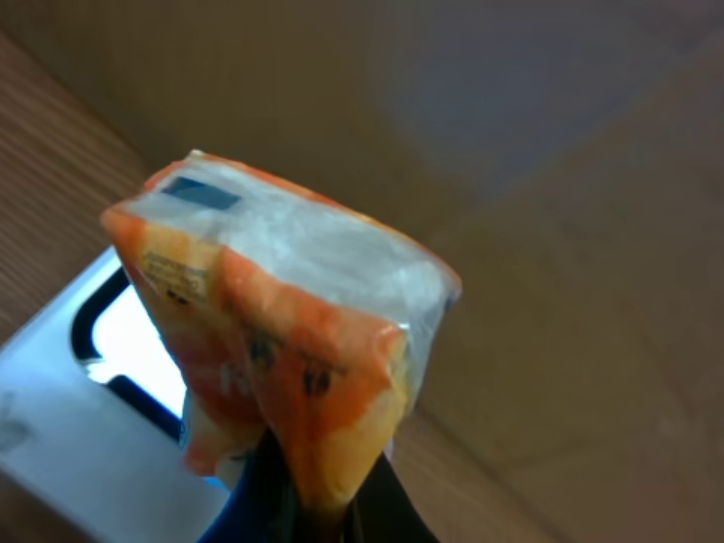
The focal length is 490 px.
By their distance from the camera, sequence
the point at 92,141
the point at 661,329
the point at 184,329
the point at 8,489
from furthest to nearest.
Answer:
1. the point at 92,141
2. the point at 661,329
3. the point at 8,489
4. the point at 184,329

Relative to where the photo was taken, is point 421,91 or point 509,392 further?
point 509,392

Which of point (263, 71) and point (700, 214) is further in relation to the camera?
point (263, 71)

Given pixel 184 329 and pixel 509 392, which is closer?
pixel 184 329

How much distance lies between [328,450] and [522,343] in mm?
198

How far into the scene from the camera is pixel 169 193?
82mm

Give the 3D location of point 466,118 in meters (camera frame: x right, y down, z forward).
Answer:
(0.041, -0.060, 0.194)

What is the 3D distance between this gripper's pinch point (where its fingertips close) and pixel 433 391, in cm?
20.7

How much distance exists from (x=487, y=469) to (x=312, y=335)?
274 millimetres

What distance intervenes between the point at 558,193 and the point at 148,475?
0.176 m

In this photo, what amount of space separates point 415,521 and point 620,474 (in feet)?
0.857

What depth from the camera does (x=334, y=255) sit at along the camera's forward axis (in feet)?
0.253

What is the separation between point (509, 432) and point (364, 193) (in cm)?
16.3

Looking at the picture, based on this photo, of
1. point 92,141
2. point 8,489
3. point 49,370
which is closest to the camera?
point 49,370

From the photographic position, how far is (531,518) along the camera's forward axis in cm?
30.3

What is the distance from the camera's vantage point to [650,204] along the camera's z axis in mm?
186

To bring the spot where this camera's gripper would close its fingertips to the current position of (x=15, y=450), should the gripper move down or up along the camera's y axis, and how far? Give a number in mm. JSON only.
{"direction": "down", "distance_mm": 21}

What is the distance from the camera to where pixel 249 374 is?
7.4 cm

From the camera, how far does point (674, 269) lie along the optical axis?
19.6 cm

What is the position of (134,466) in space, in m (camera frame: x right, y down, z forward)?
(-0.067, 0.058, 0.140)

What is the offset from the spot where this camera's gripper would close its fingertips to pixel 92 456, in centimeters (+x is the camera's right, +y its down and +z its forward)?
(-7.3, 2.0, 4.4)

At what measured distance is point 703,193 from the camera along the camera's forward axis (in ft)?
0.579

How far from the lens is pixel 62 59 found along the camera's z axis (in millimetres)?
256

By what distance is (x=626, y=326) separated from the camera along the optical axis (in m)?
0.218

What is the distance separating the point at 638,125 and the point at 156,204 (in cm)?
16.4

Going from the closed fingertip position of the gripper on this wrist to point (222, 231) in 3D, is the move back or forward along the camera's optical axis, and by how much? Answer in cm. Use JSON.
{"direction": "back", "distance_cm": 2.0}

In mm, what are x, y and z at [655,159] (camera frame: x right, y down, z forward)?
(102, -39, 176)
